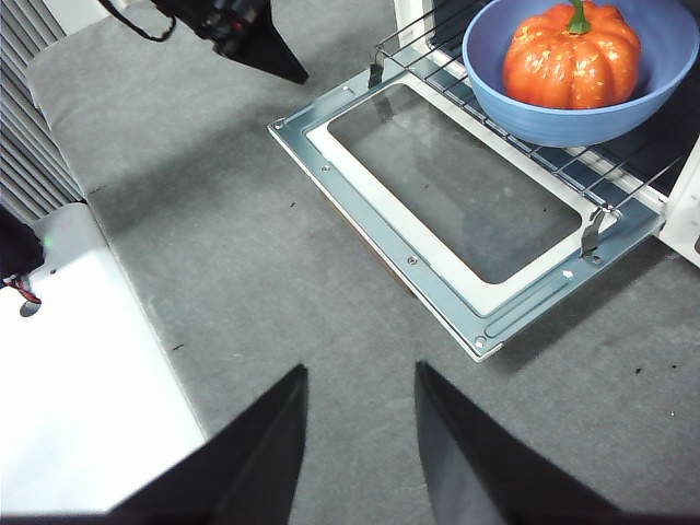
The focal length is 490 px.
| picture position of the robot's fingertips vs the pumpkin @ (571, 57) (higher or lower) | Lower. |
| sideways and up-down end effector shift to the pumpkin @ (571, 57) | 0.12m to the right / 0.08m up. |
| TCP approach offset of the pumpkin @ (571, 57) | 0.21m. |
